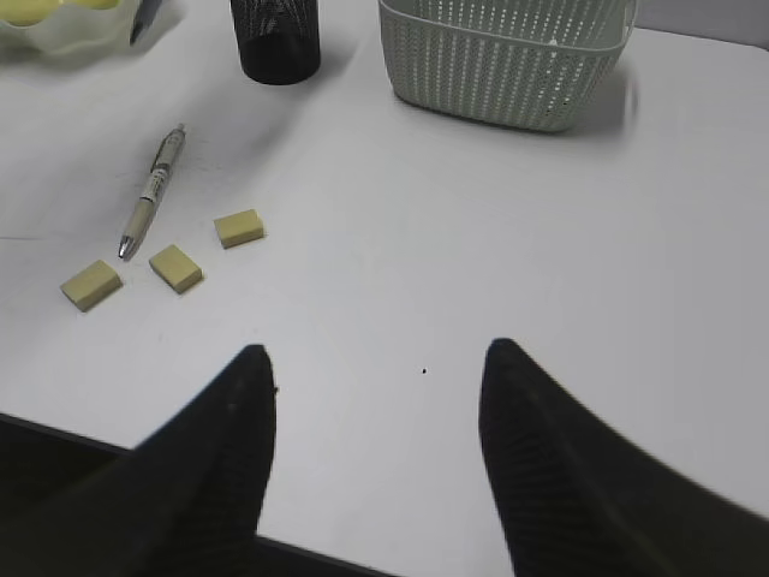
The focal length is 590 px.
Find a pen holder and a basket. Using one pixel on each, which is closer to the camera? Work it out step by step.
Pen holder: at (276, 30), depth ~ 50.6 cm
Basket: at (511, 63), depth ~ 45.4 cm
Compare the depths: 45.4 < 50.6
Closer to the camera: basket
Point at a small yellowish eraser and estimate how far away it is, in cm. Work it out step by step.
Position in the image: (89, 287)
Opposite edges: (82, 272), (101, 299)
Size in pixels = sqrt((101 - 82)**2 + (299 - 272)**2) = 33 px
Physical size ~ 2.2 cm
Distance from the camera = focal length * physical size / size in pixels = 590 * 2.2 / 33 = 39.3 cm
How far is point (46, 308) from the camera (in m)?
0.39
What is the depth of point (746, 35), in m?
0.61
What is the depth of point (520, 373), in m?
0.10
